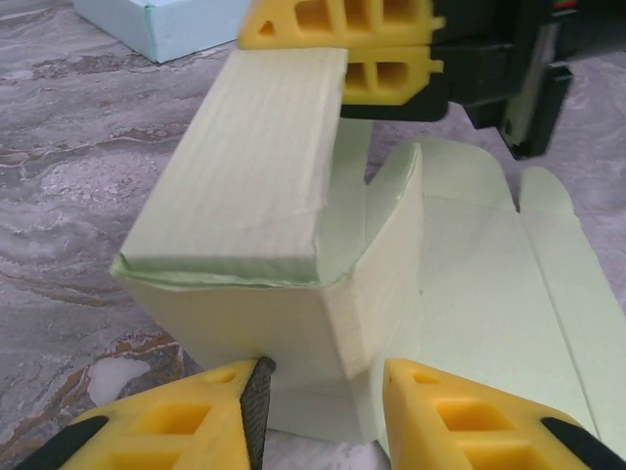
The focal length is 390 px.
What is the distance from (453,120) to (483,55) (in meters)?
0.221

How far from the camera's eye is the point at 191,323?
8.2 cm

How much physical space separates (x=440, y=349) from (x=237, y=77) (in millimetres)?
142

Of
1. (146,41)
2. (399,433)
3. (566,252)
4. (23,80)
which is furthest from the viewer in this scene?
(146,41)

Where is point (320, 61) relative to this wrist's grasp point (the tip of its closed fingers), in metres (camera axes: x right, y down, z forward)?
(-0.001, -0.084, 0.014)

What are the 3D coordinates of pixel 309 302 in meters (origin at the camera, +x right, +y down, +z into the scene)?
(-0.001, 0.012, 0.070)

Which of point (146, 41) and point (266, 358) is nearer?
point (266, 358)

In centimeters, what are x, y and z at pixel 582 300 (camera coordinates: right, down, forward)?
(14.5, 3.5, 20.9)

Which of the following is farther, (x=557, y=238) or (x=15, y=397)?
(x=557, y=238)

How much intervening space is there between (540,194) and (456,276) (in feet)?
0.354

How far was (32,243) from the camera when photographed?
0.178 m

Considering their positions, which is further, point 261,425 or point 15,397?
point 15,397

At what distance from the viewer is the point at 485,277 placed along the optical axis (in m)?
0.206

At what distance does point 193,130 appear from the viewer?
3.71 inches

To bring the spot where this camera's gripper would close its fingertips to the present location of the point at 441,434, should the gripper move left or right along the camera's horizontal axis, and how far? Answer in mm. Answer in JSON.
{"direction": "right", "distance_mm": 18}

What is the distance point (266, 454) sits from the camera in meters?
0.137

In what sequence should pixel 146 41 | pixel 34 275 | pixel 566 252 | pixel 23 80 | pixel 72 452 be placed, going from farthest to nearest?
1. pixel 146 41
2. pixel 23 80
3. pixel 566 252
4. pixel 34 275
5. pixel 72 452

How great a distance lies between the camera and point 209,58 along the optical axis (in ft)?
1.031

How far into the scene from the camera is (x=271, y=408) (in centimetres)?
12.2

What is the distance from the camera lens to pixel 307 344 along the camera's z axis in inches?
3.27

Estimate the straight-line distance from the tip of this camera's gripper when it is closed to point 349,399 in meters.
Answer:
0.019

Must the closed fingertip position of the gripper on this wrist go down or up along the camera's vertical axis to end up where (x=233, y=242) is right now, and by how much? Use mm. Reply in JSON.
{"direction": "up", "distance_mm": 34}

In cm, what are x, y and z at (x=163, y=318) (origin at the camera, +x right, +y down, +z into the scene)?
(-3.3, 1.8, 8.2)

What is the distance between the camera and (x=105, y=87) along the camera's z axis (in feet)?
0.871

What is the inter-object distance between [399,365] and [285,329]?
0.087 ft

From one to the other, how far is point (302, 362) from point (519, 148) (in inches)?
4.32

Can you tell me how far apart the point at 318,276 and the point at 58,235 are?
0.561ft
